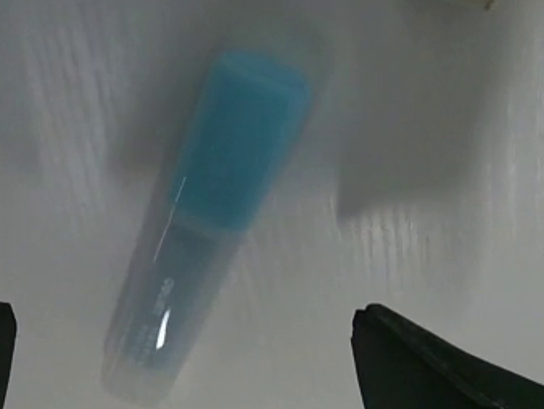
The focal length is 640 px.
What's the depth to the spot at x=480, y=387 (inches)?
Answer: The depth is 3.7 in.
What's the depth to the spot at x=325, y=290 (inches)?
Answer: The depth is 7.2 in.
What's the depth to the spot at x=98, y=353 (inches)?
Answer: The depth is 7.9 in.
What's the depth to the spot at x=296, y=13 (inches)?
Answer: The depth is 5.9 in.
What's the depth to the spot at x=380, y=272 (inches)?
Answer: The depth is 7.1 in.
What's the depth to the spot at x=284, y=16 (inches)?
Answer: The depth is 5.9 in.
